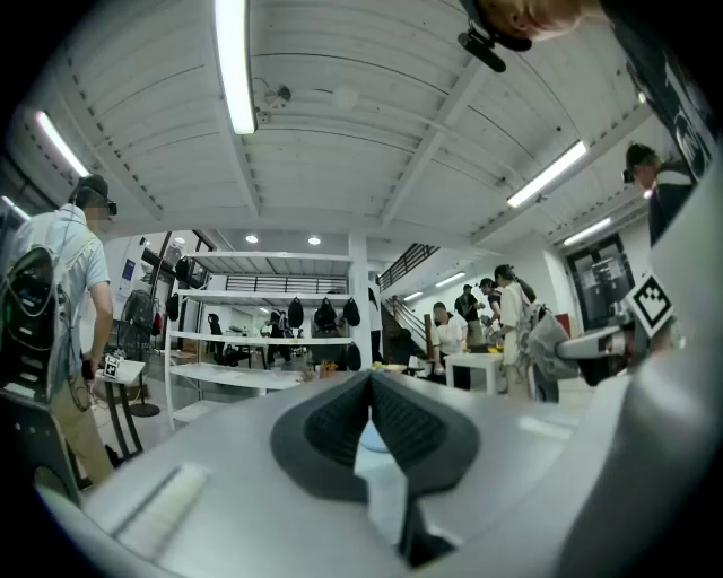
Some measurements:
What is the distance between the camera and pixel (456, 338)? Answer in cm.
197.9cm
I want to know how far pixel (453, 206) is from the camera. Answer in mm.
2453mm
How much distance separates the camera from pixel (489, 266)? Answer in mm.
4011mm
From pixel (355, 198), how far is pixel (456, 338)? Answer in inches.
93.5in
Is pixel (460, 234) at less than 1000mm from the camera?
no
